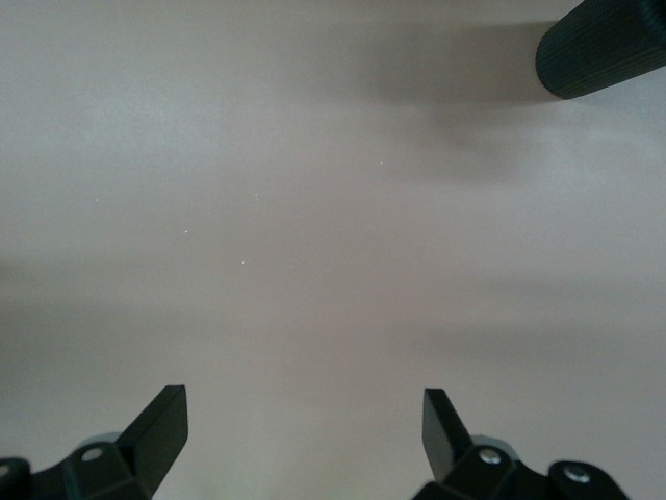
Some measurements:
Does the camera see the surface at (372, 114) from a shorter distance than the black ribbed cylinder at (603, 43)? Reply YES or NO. NO.
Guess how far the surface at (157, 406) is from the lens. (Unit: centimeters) 12.9
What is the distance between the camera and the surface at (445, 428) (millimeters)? 118
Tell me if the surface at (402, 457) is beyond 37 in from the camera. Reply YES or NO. NO.
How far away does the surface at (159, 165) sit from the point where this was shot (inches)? 21.4
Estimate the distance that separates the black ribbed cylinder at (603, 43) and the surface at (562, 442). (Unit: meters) 0.530
